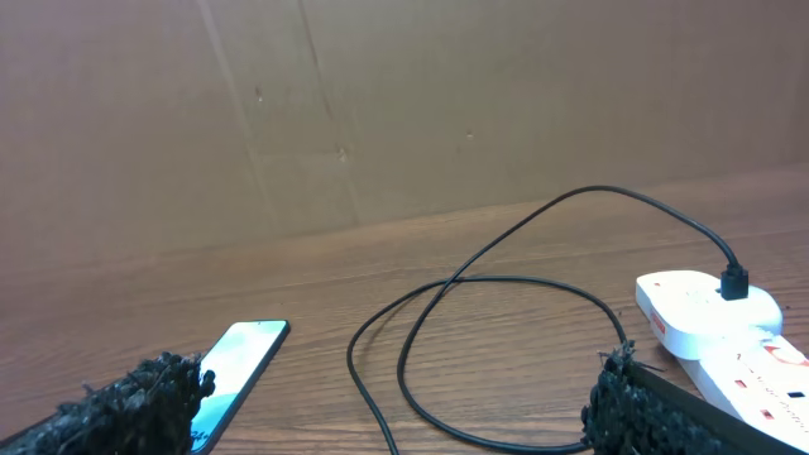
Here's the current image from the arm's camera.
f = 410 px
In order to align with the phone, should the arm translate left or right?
left
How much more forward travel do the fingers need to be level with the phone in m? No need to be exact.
0.24m
